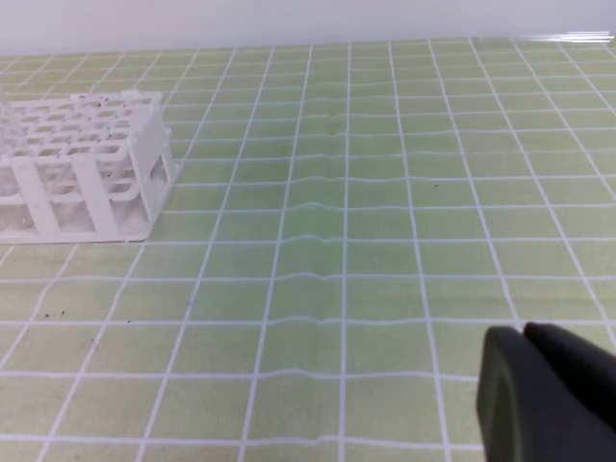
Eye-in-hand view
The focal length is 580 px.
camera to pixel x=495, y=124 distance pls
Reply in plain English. Measured from the camera, pixel x=495, y=124 is 526 mm away.
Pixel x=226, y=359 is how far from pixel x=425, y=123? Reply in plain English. distance from pixel x=425, y=123 to pixel x=226, y=359 is roughly 320 mm
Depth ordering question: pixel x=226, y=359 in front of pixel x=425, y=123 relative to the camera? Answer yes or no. Yes
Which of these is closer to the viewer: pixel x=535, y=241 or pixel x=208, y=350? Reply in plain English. Of pixel x=535, y=241 and pixel x=208, y=350, the camera is closer to pixel x=208, y=350.
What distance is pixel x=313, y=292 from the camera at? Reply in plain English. The range from the camera to pixel x=313, y=292 is 360 mm.
